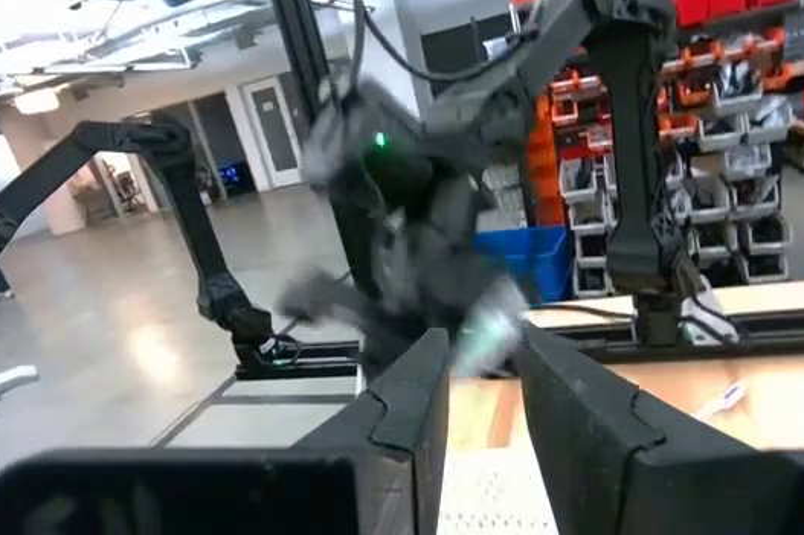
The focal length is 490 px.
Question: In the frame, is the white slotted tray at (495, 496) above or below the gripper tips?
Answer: In the frame, the white slotted tray at (495, 496) is below the gripper tips.

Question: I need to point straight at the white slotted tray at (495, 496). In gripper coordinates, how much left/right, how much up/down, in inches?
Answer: The gripper should go 1.8 inches to the right and 12.0 inches down.

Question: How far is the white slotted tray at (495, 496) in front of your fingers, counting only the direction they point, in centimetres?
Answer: Around 25.5 centimetres forward.

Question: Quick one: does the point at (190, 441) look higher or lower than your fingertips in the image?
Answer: In the image, the point at (190, 441) appears lower than the fingertips.

